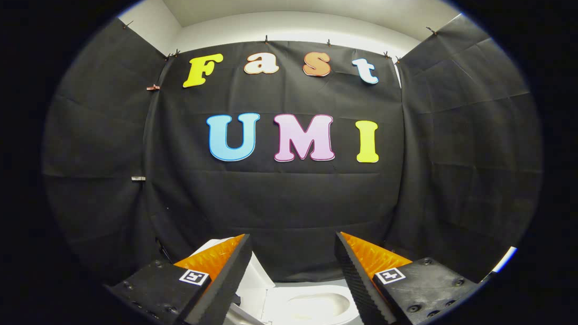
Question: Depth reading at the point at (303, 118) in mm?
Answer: Roughly 1020 millimetres from the viewpoint.

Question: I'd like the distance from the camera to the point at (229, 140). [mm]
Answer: 966 millimetres from the camera.

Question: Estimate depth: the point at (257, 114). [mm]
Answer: It's 995 millimetres away.

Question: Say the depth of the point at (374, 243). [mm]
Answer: Roughly 1058 millimetres from the viewpoint.

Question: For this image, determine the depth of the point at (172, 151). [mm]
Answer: I'd say 935 millimetres.

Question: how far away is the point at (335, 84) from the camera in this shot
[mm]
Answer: Somewhere near 1060 millimetres.

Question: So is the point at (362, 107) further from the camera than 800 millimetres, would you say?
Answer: yep

